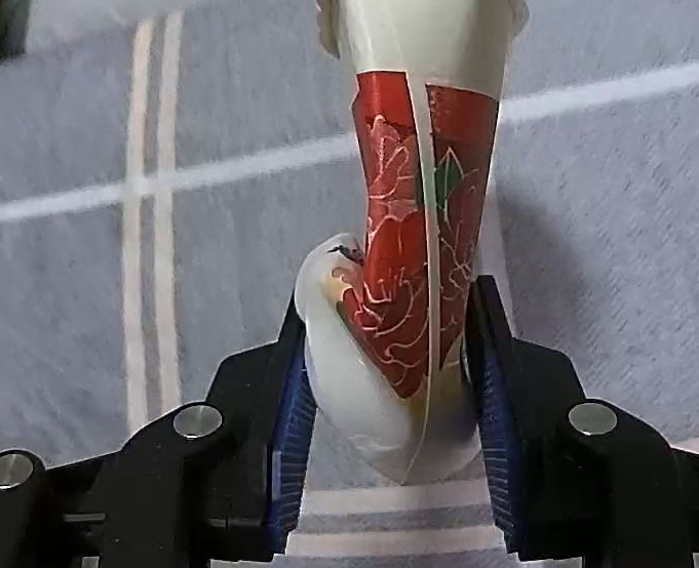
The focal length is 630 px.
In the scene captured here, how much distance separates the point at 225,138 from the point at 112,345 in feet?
0.29

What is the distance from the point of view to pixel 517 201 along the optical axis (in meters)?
0.19

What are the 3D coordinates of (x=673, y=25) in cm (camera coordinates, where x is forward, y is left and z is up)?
(17.7, -10.8, 8.2)

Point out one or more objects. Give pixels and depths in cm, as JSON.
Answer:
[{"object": "cup", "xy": [419, 177], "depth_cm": 8.6}, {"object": "grey checked cloth", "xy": [655, 208], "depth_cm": 17.6}]

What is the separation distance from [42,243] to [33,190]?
2.5 centimetres

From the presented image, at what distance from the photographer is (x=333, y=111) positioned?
0.21 meters

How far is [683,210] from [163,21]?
0.21 m

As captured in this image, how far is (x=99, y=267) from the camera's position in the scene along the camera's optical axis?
235 mm

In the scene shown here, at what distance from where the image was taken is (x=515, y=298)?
0.615 ft

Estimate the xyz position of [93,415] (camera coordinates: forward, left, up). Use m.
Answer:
(0.229, 0.098, -0.055)

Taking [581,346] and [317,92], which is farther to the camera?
[317,92]

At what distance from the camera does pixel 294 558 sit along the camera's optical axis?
20.0cm

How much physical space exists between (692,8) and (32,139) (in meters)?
0.27

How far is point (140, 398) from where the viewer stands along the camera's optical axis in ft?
0.73

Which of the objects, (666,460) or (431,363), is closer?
(666,460)

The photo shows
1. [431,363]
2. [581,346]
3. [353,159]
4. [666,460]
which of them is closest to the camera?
[666,460]

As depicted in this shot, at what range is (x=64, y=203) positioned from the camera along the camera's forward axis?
0.800 ft

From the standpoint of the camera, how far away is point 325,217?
20.9 cm
